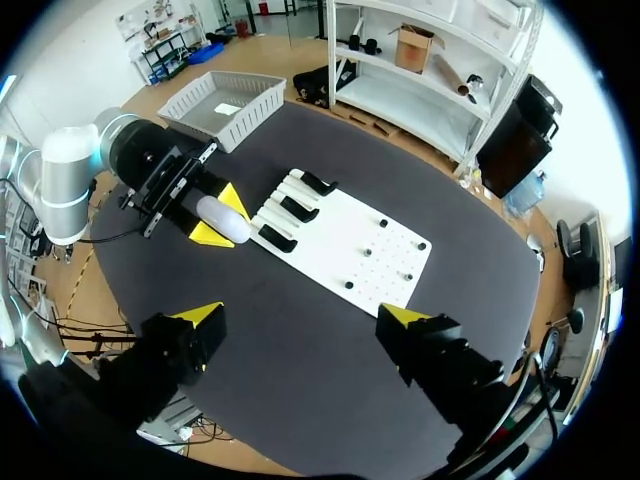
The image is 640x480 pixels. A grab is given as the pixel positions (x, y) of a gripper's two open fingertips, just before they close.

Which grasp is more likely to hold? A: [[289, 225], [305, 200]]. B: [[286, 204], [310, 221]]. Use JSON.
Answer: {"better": "A", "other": "too_narrow"}

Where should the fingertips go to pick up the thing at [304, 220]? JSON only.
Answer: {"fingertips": [[292, 223], [306, 204]]}

